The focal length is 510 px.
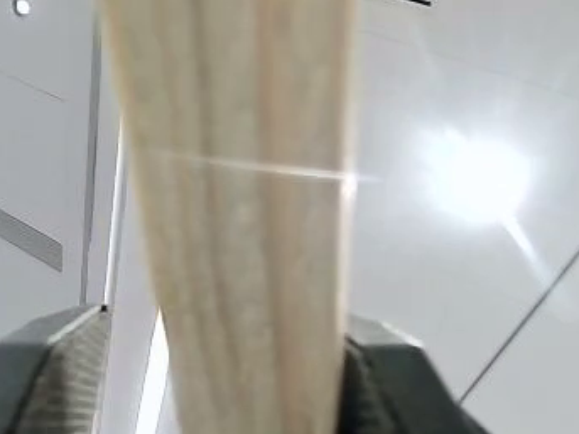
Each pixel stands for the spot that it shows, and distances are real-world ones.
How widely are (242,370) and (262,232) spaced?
19mm

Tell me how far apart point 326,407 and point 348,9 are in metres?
0.05

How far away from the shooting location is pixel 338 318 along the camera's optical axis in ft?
0.22

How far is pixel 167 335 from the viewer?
0.07 metres

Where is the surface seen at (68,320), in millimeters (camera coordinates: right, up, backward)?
(-35, -16, -77)

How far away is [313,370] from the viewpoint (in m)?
0.07

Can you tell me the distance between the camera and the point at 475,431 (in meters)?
0.06

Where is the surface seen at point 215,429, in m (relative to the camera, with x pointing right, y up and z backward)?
(-0.010, -0.030, -0.067)

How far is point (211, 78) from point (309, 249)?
23mm

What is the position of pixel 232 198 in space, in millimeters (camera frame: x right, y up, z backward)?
(-7, 2, -63)

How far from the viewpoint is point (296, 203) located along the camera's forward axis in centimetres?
6.4

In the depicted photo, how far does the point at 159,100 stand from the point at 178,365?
0.111 ft

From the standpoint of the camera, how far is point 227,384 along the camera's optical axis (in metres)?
0.07

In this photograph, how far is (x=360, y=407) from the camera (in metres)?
0.07

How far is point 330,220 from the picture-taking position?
0.07m

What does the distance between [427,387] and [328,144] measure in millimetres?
34

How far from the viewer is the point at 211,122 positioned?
6.2cm

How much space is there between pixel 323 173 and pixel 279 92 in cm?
1.1
